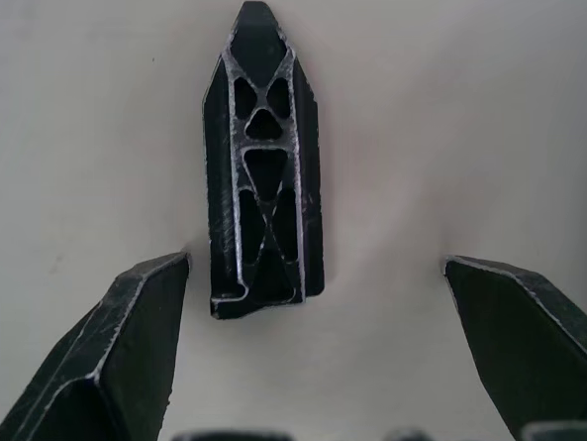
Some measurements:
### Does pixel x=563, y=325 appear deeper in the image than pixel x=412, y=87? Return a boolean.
False

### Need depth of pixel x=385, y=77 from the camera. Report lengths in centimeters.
Roughly 9.7 centimeters.

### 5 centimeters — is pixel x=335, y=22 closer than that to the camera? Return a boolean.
False

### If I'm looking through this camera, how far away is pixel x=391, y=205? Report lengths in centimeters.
10.1 centimeters, roughly.

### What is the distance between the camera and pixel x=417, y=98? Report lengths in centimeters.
I'd estimate 9.8 centimeters.

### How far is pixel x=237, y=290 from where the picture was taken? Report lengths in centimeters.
The camera is 8.7 centimeters from pixel x=237, y=290.

